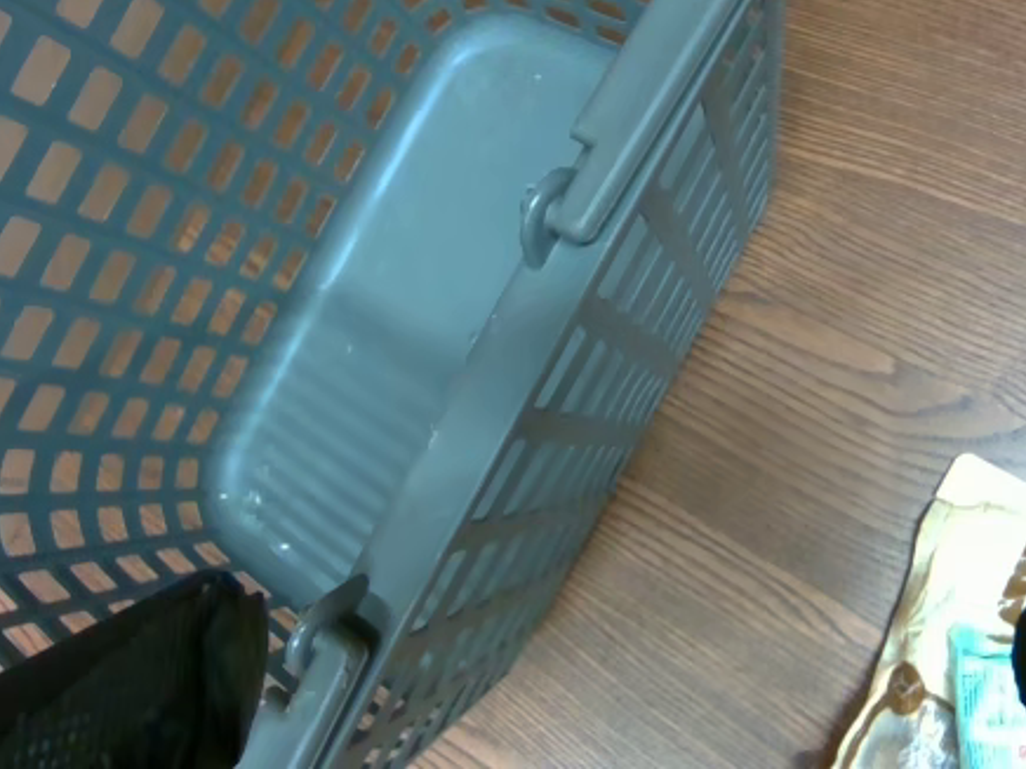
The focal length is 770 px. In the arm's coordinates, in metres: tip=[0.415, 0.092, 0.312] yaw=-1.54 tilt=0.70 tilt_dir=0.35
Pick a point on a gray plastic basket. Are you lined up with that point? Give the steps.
Gray plastic basket: pixel (316, 179)
Going straight down, the gripper lands at: (776, 532)
Offset right in the image ≈ -0.247 m
Offset up in the image ≈ 0.195 m
Image right, in the arm's axes = (cos(yaw), sin(yaw)) = (cos(-1.54), sin(-1.54)) = (0.031, -1.000)
Image up, in the arm's axes = (-sin(yaw), cos(yaw)) = (1.000, 0.031)
Move = offset right * image right + offset up * image up = -0.247 * (0.031, -1.000) + 0.195 * (1.000, 0.031) = (0.187, 0.253) m
Goal = tip + move = (0.415, 0.092) + (0.187, 0.253) = (0.602, 0.345) m
Distance to move = sqrt(0.187^2 + 0.253^2) = 0.315 m
Lined up (within 0.02 m)? 0.315 >= 0.02, so no
